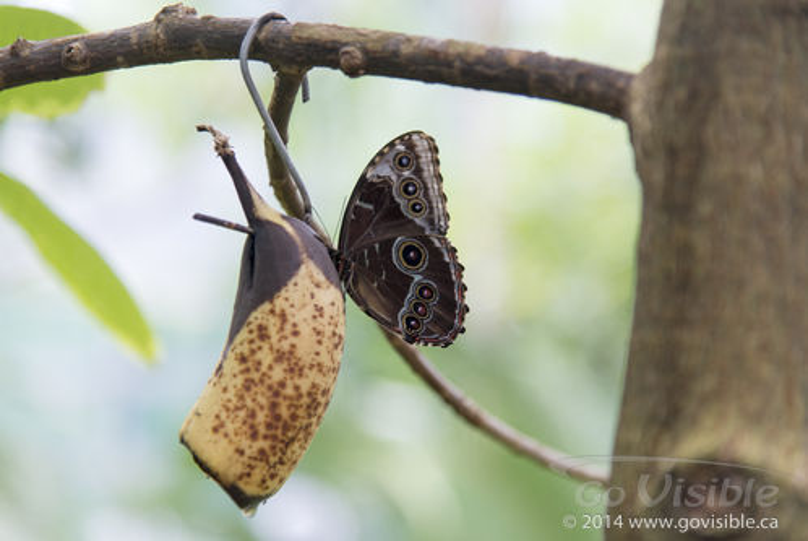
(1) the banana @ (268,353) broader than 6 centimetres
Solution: no
